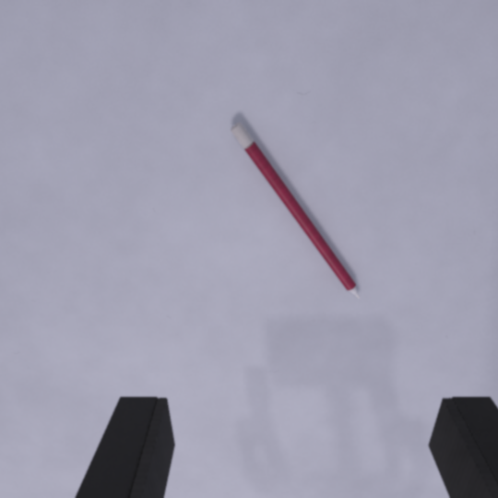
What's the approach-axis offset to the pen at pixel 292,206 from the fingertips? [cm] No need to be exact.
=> 14 cm
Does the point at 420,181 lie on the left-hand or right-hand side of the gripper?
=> Right
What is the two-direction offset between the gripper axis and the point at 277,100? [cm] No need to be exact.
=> 0 cm to the left, 6 cm up
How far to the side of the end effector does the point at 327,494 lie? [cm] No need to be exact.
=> 5 cm to the right
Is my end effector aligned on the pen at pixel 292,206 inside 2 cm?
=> Yes
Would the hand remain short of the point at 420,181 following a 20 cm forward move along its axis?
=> No
